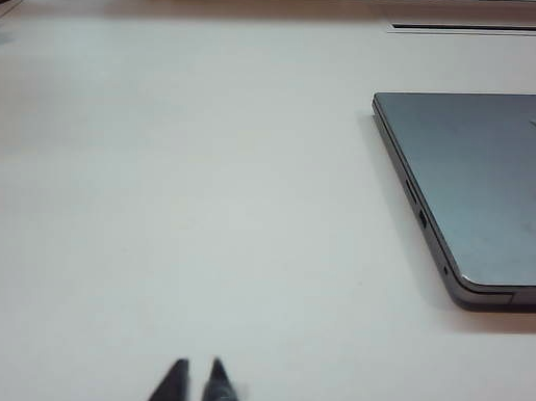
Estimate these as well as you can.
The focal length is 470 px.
[INFO] L/R of the laptop w.r.t. gripper: right
[INFO] remaining end effector advance to the laptop: 10 inches
